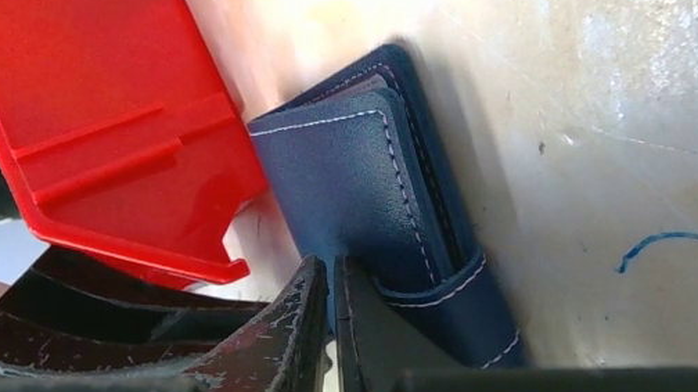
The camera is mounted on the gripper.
Straight-line distance, gripper fingertips to the card holder near 348,144? Reply in plain English.
34 mm.

Which way should the end effector shift to line up with the red plastic bin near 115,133, left or right? Reply in plain English.
Left for the red plastic bin.

How much more must the gripper move forward for its fingers to be level with the red plastic bin? Reply in plain English.
58 mm ahead.

